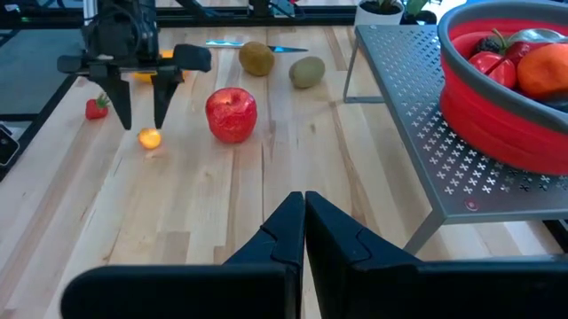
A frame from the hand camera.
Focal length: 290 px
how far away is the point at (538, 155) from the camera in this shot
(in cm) 21.0 cm.
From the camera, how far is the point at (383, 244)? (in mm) 66 mm.
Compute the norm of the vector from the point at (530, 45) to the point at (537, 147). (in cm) 11.2 cm.
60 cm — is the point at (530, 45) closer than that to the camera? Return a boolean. True
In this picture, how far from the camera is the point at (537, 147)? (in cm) 20.3 cm.
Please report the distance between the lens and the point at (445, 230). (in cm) 35.6 cm.
